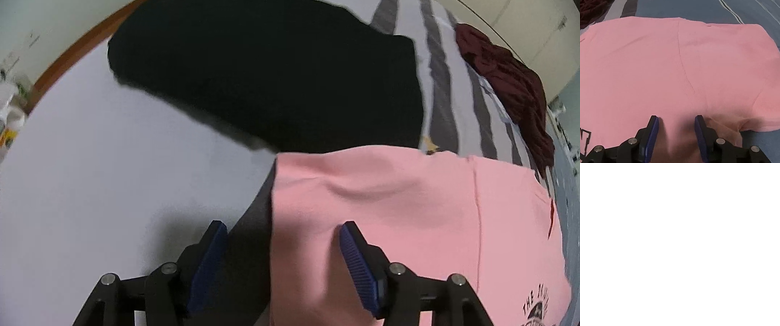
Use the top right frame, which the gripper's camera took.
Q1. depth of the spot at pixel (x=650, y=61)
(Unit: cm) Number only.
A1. 15.6

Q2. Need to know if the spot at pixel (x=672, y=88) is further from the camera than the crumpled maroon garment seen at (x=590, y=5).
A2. nope

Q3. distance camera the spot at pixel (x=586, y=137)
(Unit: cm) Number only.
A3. 10.7

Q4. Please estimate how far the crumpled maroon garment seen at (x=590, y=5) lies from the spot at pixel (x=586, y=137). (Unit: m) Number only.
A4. 0.390

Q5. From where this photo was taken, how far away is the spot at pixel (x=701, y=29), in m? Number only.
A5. 0.186

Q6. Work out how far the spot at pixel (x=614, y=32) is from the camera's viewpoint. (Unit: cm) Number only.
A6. 20.0

